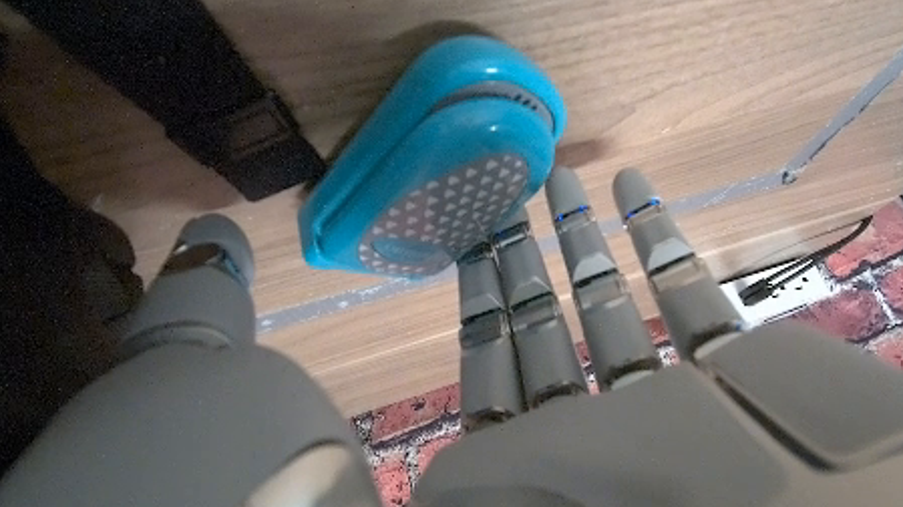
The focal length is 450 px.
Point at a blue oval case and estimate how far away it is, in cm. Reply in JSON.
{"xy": [437, 159], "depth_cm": 11.5}
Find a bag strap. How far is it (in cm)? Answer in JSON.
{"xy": [165, 59], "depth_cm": 10.0}
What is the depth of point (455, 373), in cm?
45.1
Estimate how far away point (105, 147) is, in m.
0.11
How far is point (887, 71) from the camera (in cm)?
20.9
